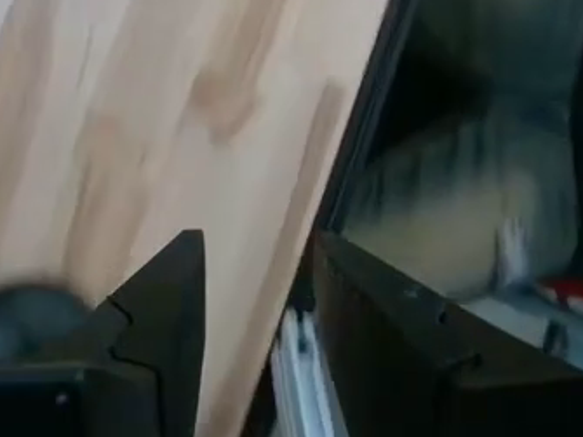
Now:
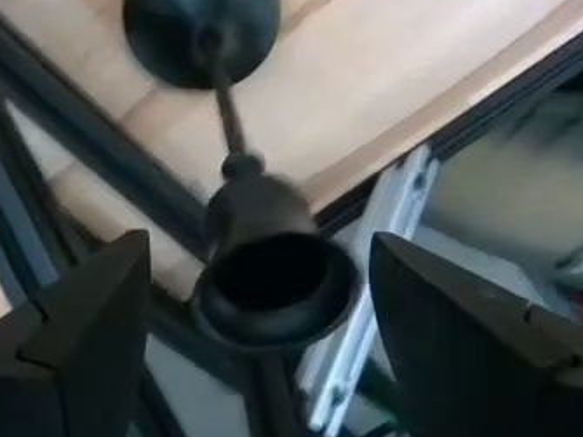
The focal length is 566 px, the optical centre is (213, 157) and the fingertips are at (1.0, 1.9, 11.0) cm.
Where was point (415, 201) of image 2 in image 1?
[309, 367]
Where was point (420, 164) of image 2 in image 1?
[294, 330]
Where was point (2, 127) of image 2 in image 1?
out of view
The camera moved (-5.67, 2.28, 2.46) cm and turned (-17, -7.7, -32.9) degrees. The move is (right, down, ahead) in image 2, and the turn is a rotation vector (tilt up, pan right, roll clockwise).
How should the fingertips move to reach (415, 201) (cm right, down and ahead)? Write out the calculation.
In image 1: (309, 367)
Lens distortion: small
Without the rotation = (309, 367) rotated by (17, 7.7, 32.9) degrees = (297, 238)
Parallax in x = 297 - 415 = -118 px
Pixels from centre = 297 - 213 = 84 px
Depth = (focal length * move right - pixels from centre * move ahead) / parallax = (566 * (-5.67) - 84 * 2.46) / (-118) = (-3209.22 - 206.64) / (-118) = -3415.86 / (-118) = 28.9 cm
Right of the camera = (x - centre x) * depth / focal length = (415 - 213) * 28.9 / 566 = 10.3 cm
Down from the camera = (y - centre y) * depth / focal length = (201 - 157) * 28.9 / 566 = 2.2 cm
From the fingertips = (right, down, depth) - fingertips = (10.3, 2.2, 28.9) - (1.0, 1.9, 11.0) = (9.3, 0.3, 17.9) cm
Would the fingertips close on that exact spot? no
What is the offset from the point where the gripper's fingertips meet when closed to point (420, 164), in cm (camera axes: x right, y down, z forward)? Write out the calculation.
In image 1: (294, 330)
Lens distortion: small
Without the rotation = (294, 330) rotated by (17, 7.7, 32.9) degrees = (305, 203)
Parallax in x = 305 - 420 = -115 px
Pixels from centre = 305 - 213 = 92 px
Depth = (focal length * move right - pixels from centre * move ahead) / parallax = (566 * (-5.67) - 92 * 2.46) / (-115) = (-3209.22 - 226.32) / (-115) = -3435.54 / (-115) = 29.9 cm
Right of the camera = (x - centre x) * depth / focal length = (420 - 213) * 29.9 / 566 = 10.9 cm
Down from the camera = (y - centre y) * depth / focal length = (164 - 157) * 29.9 / 566 = 0.4 cm
From the fingertips = (right, down, depth) - fingertips = (10.9, 0.4, 29.9) - (1.0, 1.9, 11.0) = (9.9, -1.5, 18.9) cm
Would the fingertips close on that exact spot? no
